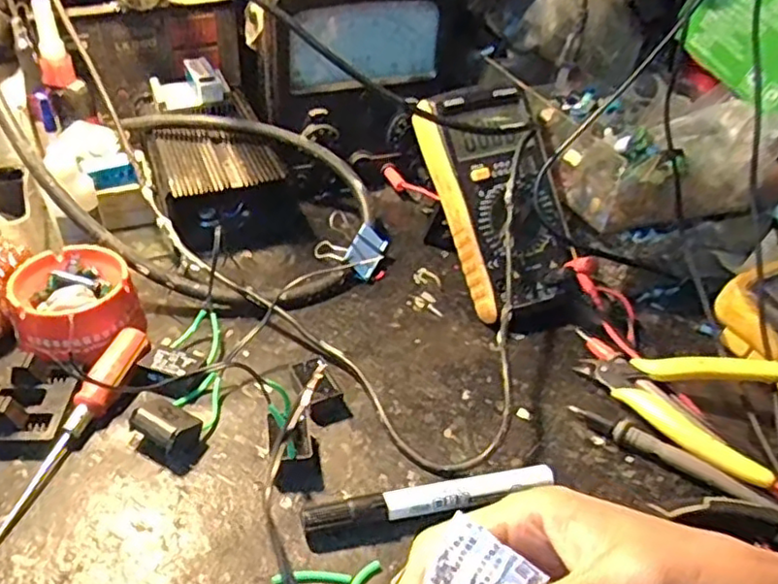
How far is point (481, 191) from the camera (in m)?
0.439
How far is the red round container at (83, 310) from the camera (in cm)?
44.2
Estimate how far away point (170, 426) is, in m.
0.369
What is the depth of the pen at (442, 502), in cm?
34.6
